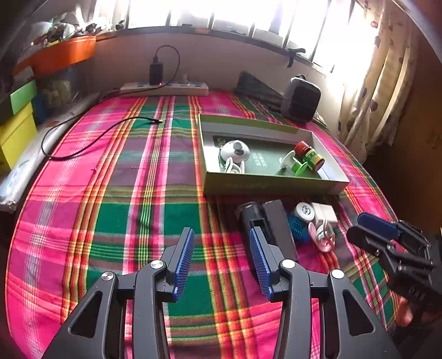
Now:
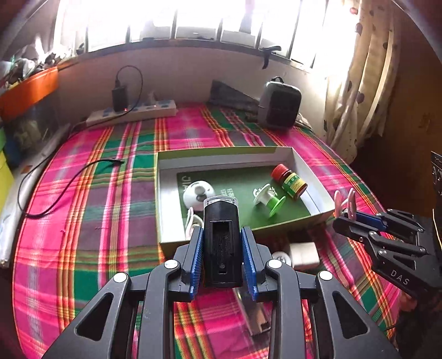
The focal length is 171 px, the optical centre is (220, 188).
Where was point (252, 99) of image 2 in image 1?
[276, 93]
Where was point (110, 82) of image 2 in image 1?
[147, 59]
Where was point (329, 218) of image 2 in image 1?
[342, 193]
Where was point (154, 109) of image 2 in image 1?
[188, 87]
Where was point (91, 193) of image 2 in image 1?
[128, 142]
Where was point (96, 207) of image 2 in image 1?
[133, 152]
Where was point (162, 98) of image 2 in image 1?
[194, 80]
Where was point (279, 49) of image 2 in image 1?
[303, 51]
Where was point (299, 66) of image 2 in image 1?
[319, 69]
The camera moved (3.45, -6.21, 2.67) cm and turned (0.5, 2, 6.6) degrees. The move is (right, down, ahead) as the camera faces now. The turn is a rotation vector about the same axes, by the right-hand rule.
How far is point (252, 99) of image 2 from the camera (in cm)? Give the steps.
In image 1: (276, 93)
Lens distortion: too large to triangulate
Depth by eye ≈ 48.7 cm
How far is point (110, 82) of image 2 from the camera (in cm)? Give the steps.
In image 1: (147, 59)
Lens distortion: too large to triangulate
Depth by eye ≈ 35.9 cm
